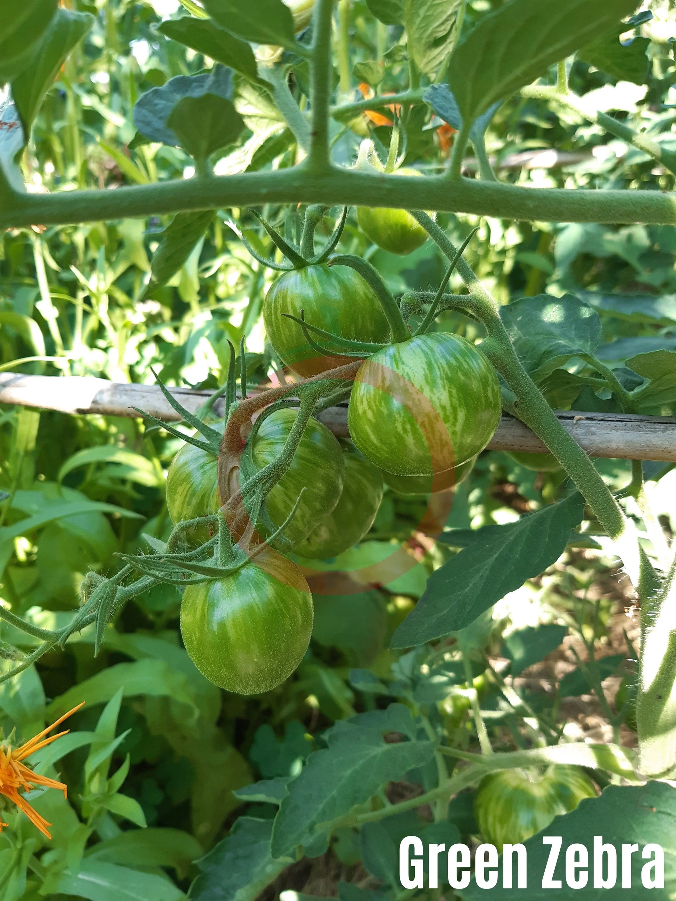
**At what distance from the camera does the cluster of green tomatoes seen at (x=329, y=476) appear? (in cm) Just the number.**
31.6

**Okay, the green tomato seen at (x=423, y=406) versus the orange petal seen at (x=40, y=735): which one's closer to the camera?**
green tomato

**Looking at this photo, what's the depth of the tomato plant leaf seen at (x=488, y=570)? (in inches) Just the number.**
13.2

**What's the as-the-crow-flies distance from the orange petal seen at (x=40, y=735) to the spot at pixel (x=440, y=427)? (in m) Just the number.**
0.184

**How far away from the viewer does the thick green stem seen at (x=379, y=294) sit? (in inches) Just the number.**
11.5

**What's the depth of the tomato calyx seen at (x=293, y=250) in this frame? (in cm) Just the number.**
30.8

